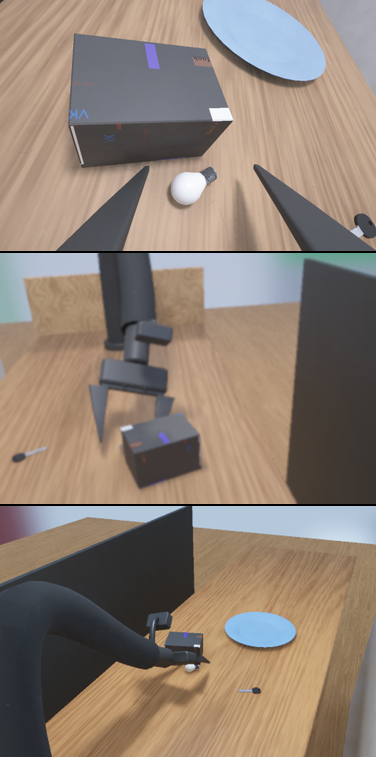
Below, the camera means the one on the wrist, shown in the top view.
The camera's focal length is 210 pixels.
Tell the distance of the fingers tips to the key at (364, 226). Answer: 172 millimeters
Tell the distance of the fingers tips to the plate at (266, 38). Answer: 271 millimeters
